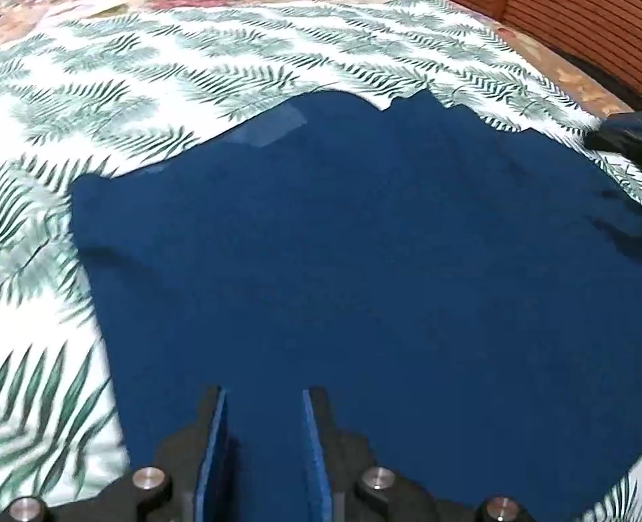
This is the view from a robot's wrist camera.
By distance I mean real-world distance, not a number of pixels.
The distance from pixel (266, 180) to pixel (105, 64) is 0.405 m.
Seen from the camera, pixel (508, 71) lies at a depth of 0.648 m.
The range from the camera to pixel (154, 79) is 0.458 m.
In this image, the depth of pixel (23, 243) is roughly 0.238 m.
